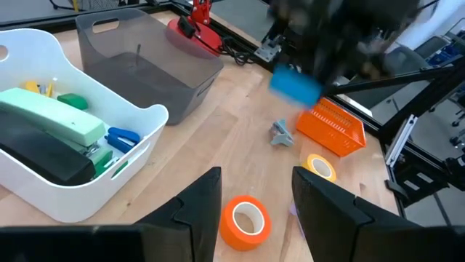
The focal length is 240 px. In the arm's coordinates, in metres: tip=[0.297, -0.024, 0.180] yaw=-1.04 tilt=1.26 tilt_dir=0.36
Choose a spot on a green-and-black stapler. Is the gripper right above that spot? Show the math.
Green-and-black stapler: pixel (51, 138)
Where the gripper would land: below the picture
Error right in the picture ≈ -0.133 m
Error up in the picture ≈ 0.086 m
Picture right, in the arm's axes = (cos(yaw), sin(yaw)) = (cos(-1.04), sin(-1.04)) = (0.506, -0.862)
Picture up, in the arm's axes = (-sin(yaw), cos(yaw)) = (0.862, 0.506)
Move = error right × picture right + error up × picture up = -0.133 × (0.506, -0.862) + 0.086 × (0.862, 0.506) = (0.007, 0.158) m
Target = tip + move = (0.297, -0.024) + (0.007, 0.158) = (0.304, 0.134) m
Distance to move = √(0.007² + 0.158²) = 0.158 m
Lined up (within 0.02 m)? 0.158 ≥ 0.02, so no
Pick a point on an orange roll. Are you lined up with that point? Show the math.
Orange roll: pixel (245, 217)
Where the gripper would land: below the picture
Error right in the picture ≈ 0.091 m
Error up in the picture ≈ 0.092 m
Picture right, in the arm's axes = (cos(yaw), sin(yaw)) = (cos(-1.04), sin(-1.04)) = (0.506, -0.862)
Picture up, in the arm's axes = (-sin(yaw), cos(yaw)) = (0.862, 0.506)
Move = error right × picture right + error up × picture up = 0.091 × (0.506, -0.862) + 0.092 × (0.862, 0.506) = (0.125, -0.032) m
Target = tip + move = (0.297, -0.024) + (0.125, -0.032) = (0.422, -0.056) m
Distance to move = √(0.125² + (-0.032)²) = 0.129 m
Lined up (within 0.02 m)? 0.129 ≥ 0.02, so no
